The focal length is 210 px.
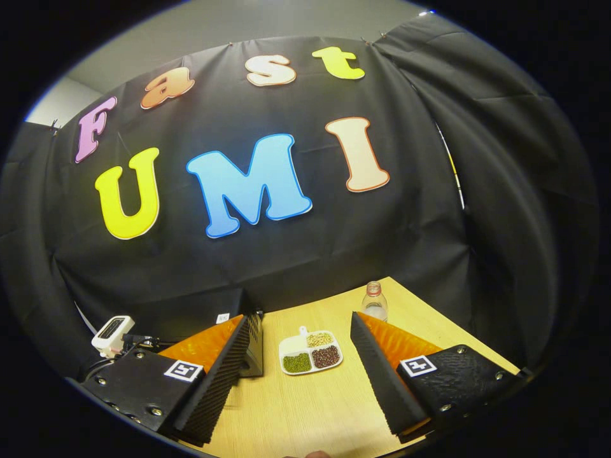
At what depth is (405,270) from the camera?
715 millimetres

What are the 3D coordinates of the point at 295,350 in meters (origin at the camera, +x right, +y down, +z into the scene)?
(-0.021, 0.358, 0.444)

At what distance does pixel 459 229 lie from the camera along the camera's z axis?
0.705 meters

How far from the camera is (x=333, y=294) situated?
2.263ft

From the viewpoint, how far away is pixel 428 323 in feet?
1.411

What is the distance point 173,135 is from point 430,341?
0.995 m

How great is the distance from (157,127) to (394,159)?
83.2 cm

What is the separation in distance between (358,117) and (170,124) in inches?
25.13

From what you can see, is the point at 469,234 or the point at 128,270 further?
the point at 469,234

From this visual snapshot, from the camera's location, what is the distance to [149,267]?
525 millimetres

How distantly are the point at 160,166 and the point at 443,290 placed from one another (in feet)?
3.968

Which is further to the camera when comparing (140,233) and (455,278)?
(455,278)

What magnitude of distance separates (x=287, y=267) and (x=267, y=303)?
6.57 inches

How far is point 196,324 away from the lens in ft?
1.200

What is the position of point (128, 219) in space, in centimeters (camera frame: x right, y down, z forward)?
(-57.6, -4.0, 47.7)

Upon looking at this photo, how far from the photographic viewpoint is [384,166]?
25.22 inches

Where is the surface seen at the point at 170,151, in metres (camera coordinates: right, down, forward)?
(-0.415, -0.282, 0.490)

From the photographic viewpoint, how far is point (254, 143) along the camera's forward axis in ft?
1.801

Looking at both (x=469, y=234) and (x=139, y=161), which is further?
(x=469, y=234)

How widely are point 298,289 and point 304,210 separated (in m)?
0.297

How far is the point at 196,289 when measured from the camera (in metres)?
0.578
